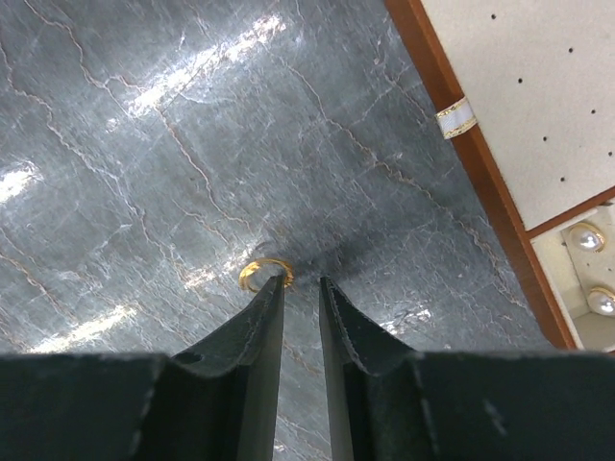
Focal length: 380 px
how far point [413, 94] from point [251, 242]
Measure in centimeters. Roughly is fine. Say it as you would aloud. Answer: Eight centimetres.
depth of point [251, 242]
Measure in centimeters. Roughly is fine. Say it as you would aloud. Answer: Fifteen centimetres.
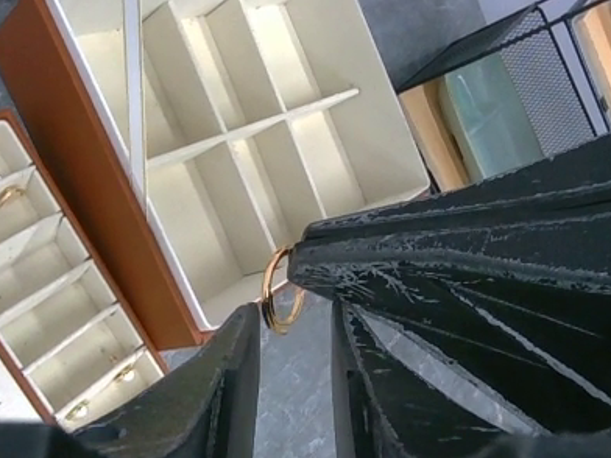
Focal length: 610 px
how far point [496, 111] from point [81, 106]
Measure in centimeters. Roughly is fine. Say it as you would aloud. Answer: Forty-two centimetres.
depth of point [496, 111]
Measure in centimeters. Roughly is fine. Say it as you would aloud. Answer: Fifty-eight centimetres.
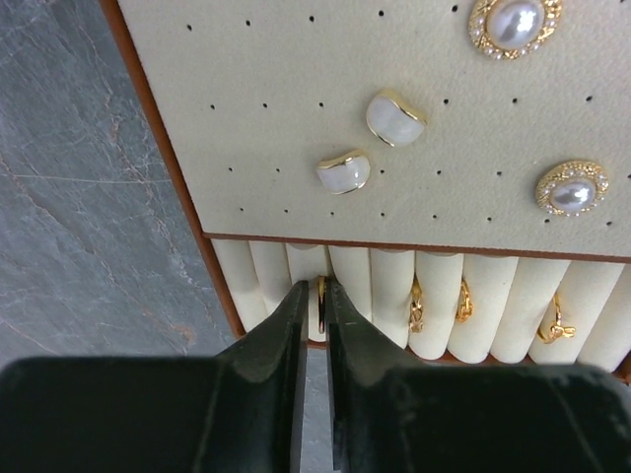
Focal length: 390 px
how far point [37, 341] from point [462, 317]
Measure in centimeters. Roughly is fine. Say it as you would aloud. Answer: Twenty-nine centimetres.
depth of point [508, 19]
Measure in centimeters. Roughly is fine. Say it as you would aloud. Answer: Seven centimetres.
